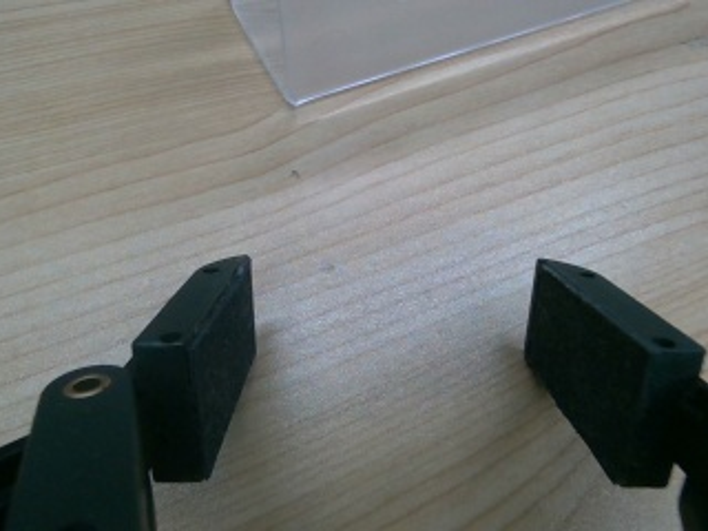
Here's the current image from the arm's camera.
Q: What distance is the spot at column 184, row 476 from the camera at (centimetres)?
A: 7.5 centimetres.
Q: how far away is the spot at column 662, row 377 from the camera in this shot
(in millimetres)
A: 74 millimetres.
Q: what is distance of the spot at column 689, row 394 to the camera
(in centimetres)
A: 7.5 centimetres.
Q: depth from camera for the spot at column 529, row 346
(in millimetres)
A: 131 millimetres.
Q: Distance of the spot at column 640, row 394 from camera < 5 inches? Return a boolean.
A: True
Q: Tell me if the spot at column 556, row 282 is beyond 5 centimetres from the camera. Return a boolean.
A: True
